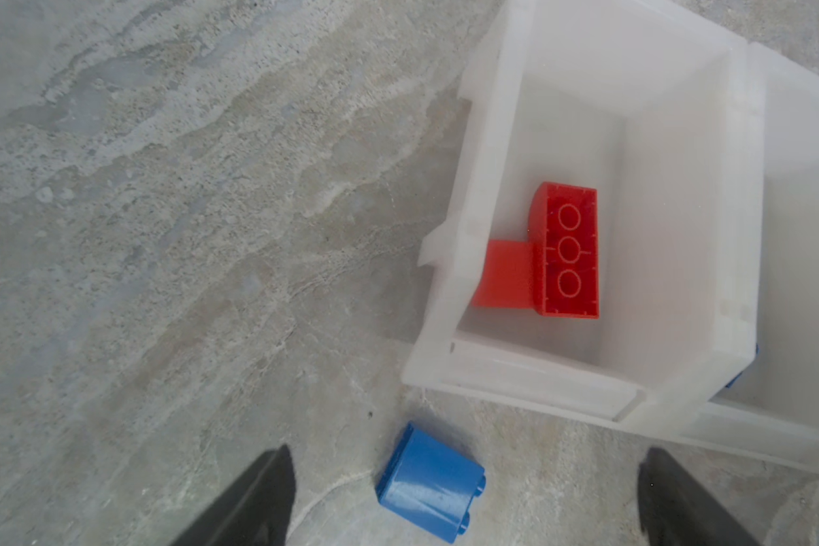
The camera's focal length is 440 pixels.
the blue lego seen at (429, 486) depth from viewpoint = 190 millimeters.
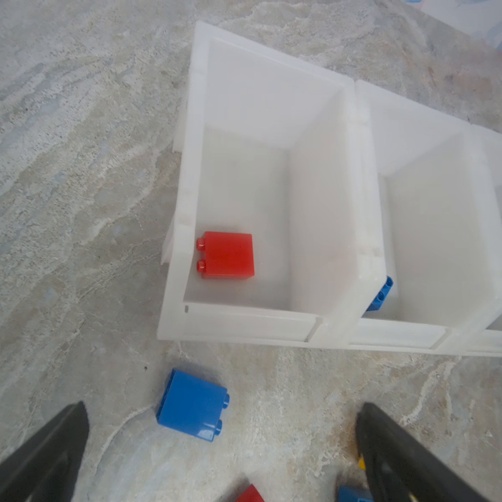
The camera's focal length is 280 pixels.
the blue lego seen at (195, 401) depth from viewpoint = 182 millimeters.
